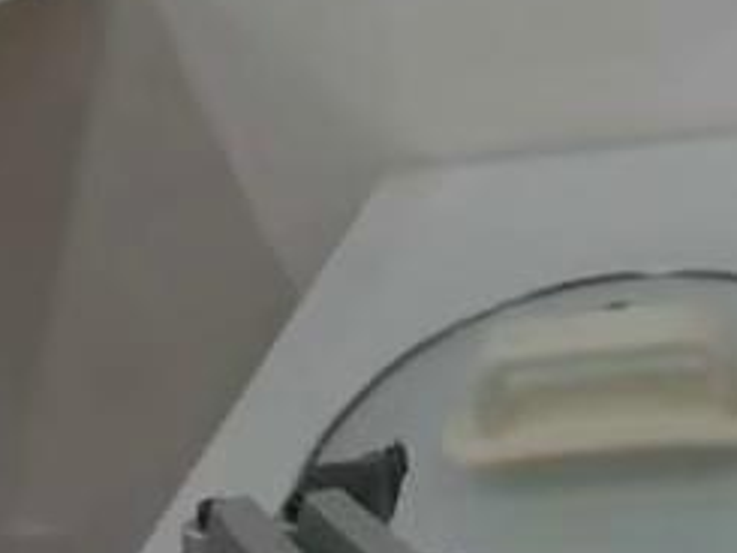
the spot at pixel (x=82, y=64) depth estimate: 31.4 inches
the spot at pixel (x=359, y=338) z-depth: 21.8 inches
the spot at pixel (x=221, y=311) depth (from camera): 34.2 inches
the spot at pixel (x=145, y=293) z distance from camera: 34.8 inches
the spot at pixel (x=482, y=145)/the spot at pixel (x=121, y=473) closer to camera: the spot at pixel (x=482, y=145)
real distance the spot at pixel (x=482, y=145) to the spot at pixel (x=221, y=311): 11.1 inches
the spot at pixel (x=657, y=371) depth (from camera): 14.1 inches
